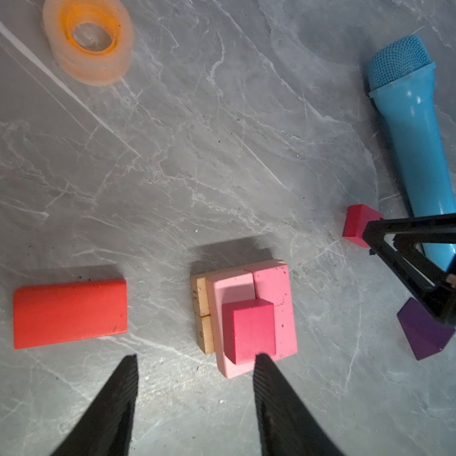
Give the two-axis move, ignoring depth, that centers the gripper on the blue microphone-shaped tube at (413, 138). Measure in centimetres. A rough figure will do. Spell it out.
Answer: Right: twenty-one centimetres and up: five centimetres.
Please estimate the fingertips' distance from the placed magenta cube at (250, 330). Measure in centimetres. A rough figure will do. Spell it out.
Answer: Seven centimetres.
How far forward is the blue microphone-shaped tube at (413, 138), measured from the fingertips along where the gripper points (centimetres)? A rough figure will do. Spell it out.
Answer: Nineteen centimetres.
